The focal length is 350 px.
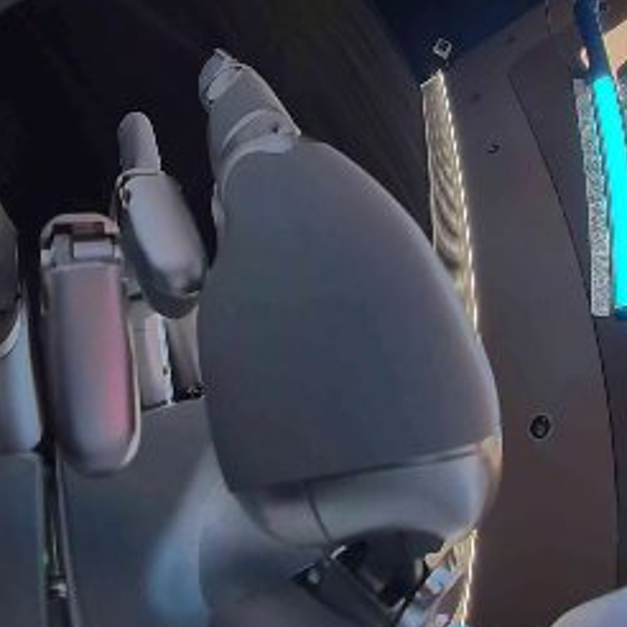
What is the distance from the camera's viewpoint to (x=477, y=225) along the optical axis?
1780 millimetres

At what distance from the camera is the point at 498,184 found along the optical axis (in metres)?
1.768

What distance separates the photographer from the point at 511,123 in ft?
5.969

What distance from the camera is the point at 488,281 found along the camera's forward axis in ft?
5.396

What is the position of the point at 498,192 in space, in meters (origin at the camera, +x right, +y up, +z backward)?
(1.041, 0.465, -1.755)

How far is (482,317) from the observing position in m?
1.601

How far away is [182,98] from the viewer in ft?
1.714

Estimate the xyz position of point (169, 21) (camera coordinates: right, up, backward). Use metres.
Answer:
(-0.258, 0.433, -0.498)

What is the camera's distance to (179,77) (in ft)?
1.698

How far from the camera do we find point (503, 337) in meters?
1.510

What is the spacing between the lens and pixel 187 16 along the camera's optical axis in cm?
54.2
